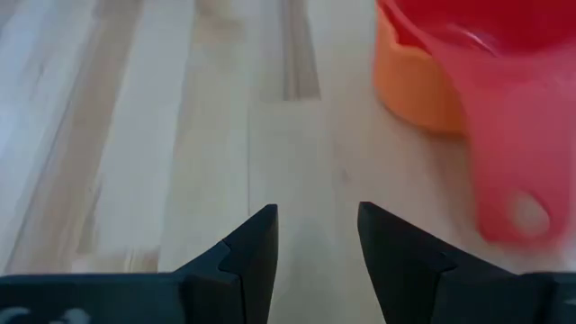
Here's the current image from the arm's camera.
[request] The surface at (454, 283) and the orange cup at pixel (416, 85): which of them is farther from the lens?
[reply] orange cup at pixel (416, 85)
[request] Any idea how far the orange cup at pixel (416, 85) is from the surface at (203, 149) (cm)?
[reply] 11.7
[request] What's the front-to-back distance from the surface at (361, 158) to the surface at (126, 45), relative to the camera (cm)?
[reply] 6.7
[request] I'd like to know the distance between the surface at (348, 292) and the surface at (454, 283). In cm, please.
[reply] 7.7
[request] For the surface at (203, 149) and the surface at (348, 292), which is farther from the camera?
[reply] surface at (203, 149)
